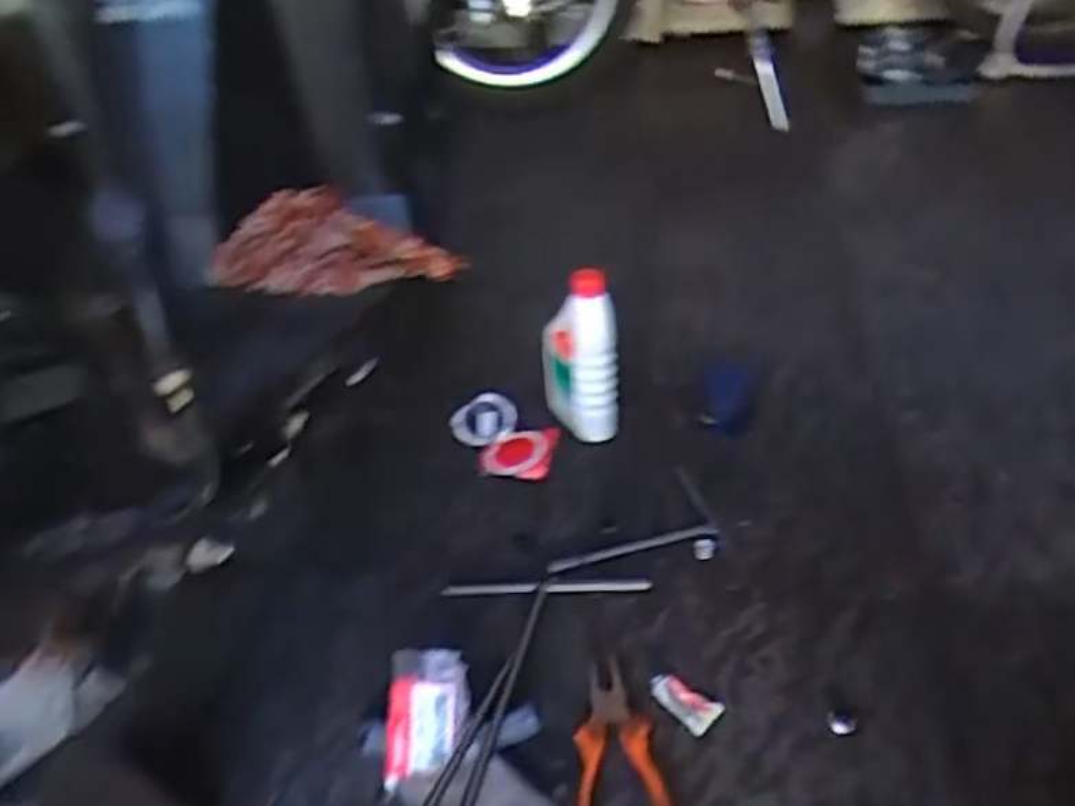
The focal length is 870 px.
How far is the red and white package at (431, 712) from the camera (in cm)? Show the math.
Endpoints: (400, 650), (392, 792)
True size ≈ 11.1 cm
Size in pixels = √((400 − 392)² + (792 − 650)²) = 142 px
Depth = focal length × true size / size in pixels = 870 × 11.1 / 142 = 68.0 cm
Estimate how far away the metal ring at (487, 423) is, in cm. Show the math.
Endpoints: (453, 437), (514, 403)
True size ≈ 8.2 cm
Size in pixels = √((514 − 453)² + (437 − 403)²) = 70 px
Depth = focal length × true size / size in pixels = 870 × 8.2 / 70 = 101.9 cm
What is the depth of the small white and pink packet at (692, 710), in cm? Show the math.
Endpoints: (657, 675), (712, 726)
True size ≈ 6.1 cm
Size in pixels = √((712 − 657)² + (726 − 675)²) = 75 px
Depth = focal length × true size / size in pixels = 870 × 6.1 / 75 = 70.8 cm
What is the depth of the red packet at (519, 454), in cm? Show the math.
Endpoints: (480, 454), (553, 454)
True size ≈ 8.2 cm
Size in pixels = 553 − 480 = 73 px
Depth = focal length × true size / size in pixels = 870 × 8.2 / 73 = 97.7 cm
